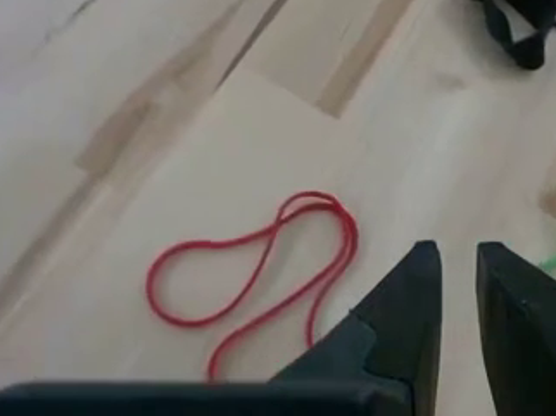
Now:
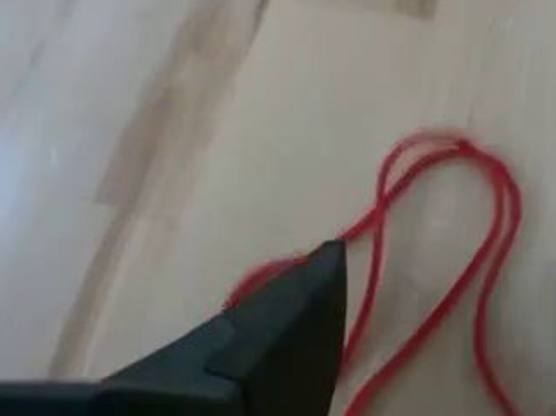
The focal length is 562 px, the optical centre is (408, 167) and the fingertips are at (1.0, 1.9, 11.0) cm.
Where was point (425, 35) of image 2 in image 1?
[330, 129]
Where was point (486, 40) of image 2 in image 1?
[366, 145]
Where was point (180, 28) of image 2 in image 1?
[167, 61]
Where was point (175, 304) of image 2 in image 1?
[122, 251]
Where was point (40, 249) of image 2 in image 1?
[21, 185]
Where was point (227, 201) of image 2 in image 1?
[173, 191]
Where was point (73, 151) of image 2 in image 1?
[62, 122]
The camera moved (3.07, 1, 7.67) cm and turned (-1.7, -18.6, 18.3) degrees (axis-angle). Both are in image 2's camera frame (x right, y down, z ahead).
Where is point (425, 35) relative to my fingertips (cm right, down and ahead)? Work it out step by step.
Same point in image 1: (330, 129)
Lens distortion: small
Without the rotation = (330, 129) rotated by (1.7, 18.6, -18.3) degrees = (500, 109)
Parallax in x = 500 − 425 = 75 px
Pixels from centre = 500 − 408 = 92 px
Depth = (focal length × move right − pixels from centre × move ahead) / parallax = (562 × 3.07 − 92 × 7.67) / 75 = (1725.34 − 705.64) / 75 = 1019.7 / 75 = 13.6 cm
Right of the camera = (x − centre x) × depth / focal length = (425 − 408) × 13.6 / 562 = 0.4 cm
Down from the camera = (y − centre y) × depth / focal length = (35 − 167) × 13.6 / 562 = -3.2 cm
Offset = (right, down, depth) − fingertips = (0.4, -3.2, 13.6) − (1.0, 1.9, 11.0) = (-0.6, -5.1, 2.6) cm
Would the fingertips close on that exact spot? no
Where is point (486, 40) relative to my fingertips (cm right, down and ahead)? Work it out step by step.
Same point in image 1: (366, 145)
Lens distortion: small
Without the rotation = (366, 145) rotated by (1.7, 18.6, -18.3) degrees = (541, 113)
Parallax in y = 113 − 40 = 73 px
Pixels from centre = 113 − 167 = -54 px
Depth = (focal length × move down − pixels from centre × move ahead) / parallax = (562 × 1 − (-54) × 7.67) / 73 = (562 − (-414.18)) / 73 = 976.18 / 73 = 13.4 cm
Right of the camera = (x − centre x) × depth / focal length = (486 − 408) × 13.4 / 562 = 1.9 cm
Down from the camera = (y − centre y) × depth / focal length = (40 − 167) × 13.4 / 562 = -3.0 cm
Offset = (right, down, depth) − fingertips = (1.9, -3.0, 13.4) − (1.0, 1.9, 11.0) = (0.9, -4.9, 2.4) cm
Would the fingertips close on that exact spot? no
